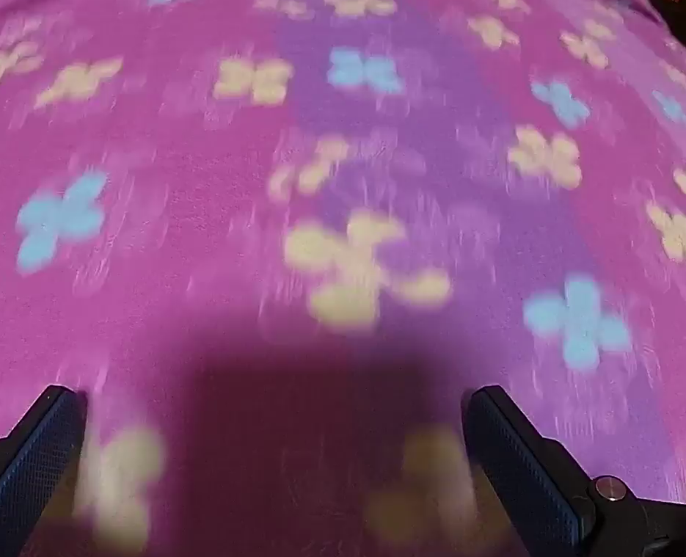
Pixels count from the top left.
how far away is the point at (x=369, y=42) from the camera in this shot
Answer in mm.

Roughly 224 millimetres.

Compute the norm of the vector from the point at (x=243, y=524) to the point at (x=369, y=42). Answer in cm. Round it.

Roughly 23 centimetres.

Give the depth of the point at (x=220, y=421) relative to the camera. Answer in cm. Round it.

Roughly 11 centimetres.

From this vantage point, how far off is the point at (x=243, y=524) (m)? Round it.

Roughly 0.10 metres.

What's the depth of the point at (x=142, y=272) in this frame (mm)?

Roughly 135 millimetres.

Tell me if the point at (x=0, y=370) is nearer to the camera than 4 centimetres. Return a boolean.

False

